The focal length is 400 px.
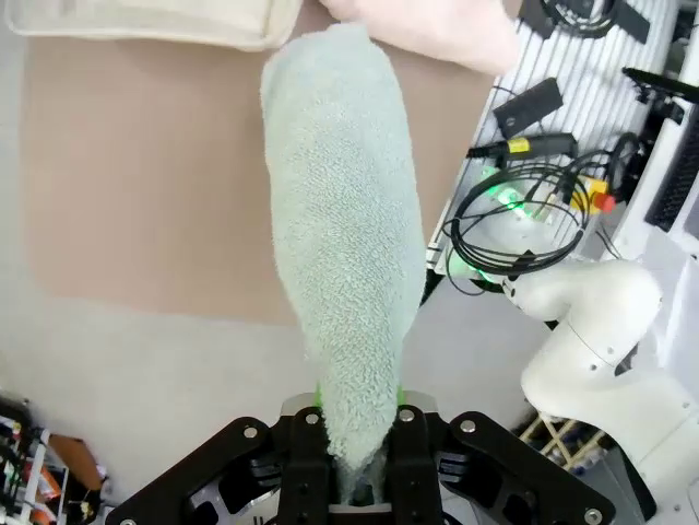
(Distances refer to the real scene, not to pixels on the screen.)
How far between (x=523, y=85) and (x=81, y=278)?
796 mm

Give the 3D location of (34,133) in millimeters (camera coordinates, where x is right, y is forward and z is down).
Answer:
(-395, 366, -167)

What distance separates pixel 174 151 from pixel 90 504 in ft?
9.779

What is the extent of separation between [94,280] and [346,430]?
0.540 m

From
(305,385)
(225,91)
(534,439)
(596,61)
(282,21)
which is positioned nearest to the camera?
(282,21)

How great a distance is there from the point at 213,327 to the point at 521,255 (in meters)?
1.415

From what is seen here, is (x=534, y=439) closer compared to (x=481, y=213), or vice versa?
(x=481, y=213)

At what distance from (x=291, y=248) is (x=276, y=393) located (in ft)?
6.450

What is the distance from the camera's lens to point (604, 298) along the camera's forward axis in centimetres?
43.6

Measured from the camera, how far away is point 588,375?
44.5 cm

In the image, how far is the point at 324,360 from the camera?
11.9 centimetres

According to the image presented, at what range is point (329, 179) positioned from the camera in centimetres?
15.0

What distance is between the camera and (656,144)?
675mm

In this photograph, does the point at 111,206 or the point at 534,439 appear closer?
the point at 111,206

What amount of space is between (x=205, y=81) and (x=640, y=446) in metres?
0.702

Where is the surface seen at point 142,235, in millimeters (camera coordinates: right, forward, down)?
(-274, 480, -41)

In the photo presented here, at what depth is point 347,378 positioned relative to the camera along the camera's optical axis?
0.112m

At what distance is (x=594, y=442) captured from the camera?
7.047ft

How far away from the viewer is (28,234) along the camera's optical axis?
17.06 inches

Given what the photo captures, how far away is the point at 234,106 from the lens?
418mm

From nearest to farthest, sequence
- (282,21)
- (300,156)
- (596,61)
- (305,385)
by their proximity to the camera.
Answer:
1. (300,156)
2. (282,21)
3. (596,61)
4. (305,385)

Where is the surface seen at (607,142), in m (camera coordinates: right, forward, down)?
(0.569, 0.702, -0.269)
